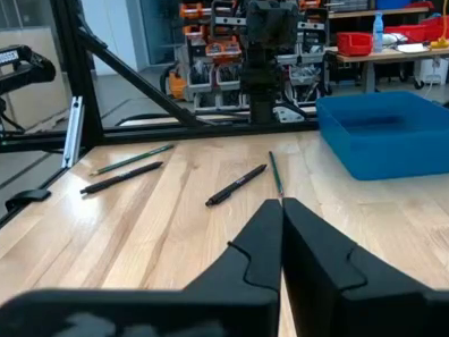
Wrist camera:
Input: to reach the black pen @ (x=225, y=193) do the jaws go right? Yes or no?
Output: No
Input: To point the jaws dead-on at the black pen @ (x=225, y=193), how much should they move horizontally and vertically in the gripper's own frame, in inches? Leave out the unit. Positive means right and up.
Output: (-1.5, -7.0)
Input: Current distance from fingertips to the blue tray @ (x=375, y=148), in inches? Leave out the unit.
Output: 16.7
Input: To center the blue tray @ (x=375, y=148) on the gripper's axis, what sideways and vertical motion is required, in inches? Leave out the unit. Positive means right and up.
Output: (6.6, -4.6)
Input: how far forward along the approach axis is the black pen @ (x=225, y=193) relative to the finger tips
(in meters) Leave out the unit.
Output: 0.358
